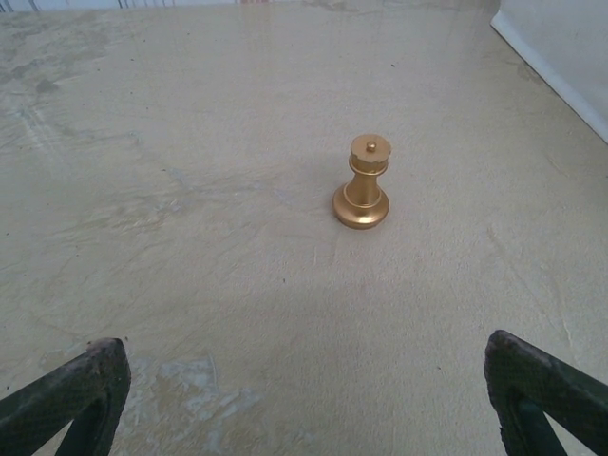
Of the two, pixel (294, 304) and pixel (126, 18), the one nearest the camera is pixel (294, 304).
Looking through the camera, pixel (119, 294) is about 17.0 cm away.
Along the camera's viewing axis, pixel (185, 344) is 15.6 cm out.
The distance between the lens and pixel (372, 336) is 15.8 cm.
The z-distance from the camera to pixel (482, 295) is 16.9 cm.
The camera sees pixel (53, 341) at a depth of 15.7 cm.
